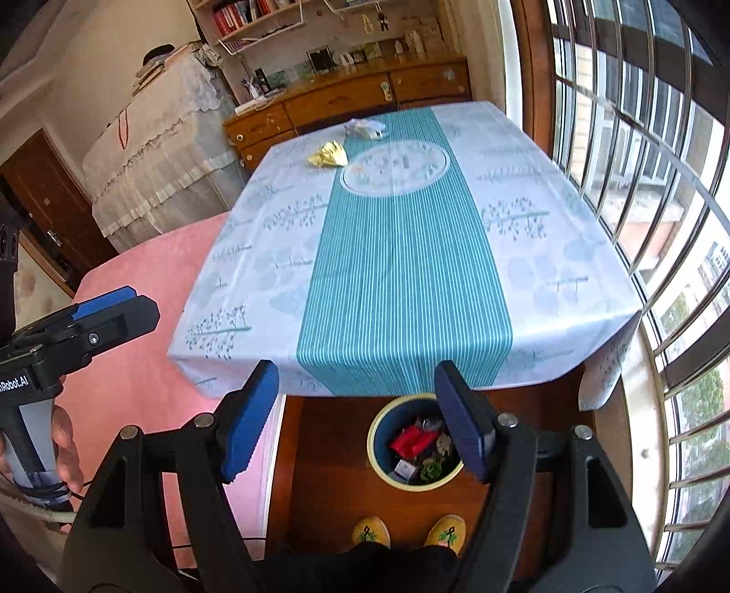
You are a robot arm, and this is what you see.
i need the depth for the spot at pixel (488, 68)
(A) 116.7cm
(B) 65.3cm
(B) 65.3cm

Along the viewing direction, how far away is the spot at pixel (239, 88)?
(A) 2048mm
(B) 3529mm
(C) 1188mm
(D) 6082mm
(C) 1188mm

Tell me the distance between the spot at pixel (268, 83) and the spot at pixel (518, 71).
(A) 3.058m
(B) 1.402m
(B) 1.402m

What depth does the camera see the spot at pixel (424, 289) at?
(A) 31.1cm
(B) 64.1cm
(A) 31.1cm

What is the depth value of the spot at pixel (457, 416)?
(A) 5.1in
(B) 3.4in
(B) 3.4in

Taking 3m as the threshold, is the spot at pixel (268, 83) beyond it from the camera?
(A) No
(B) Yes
(A) No

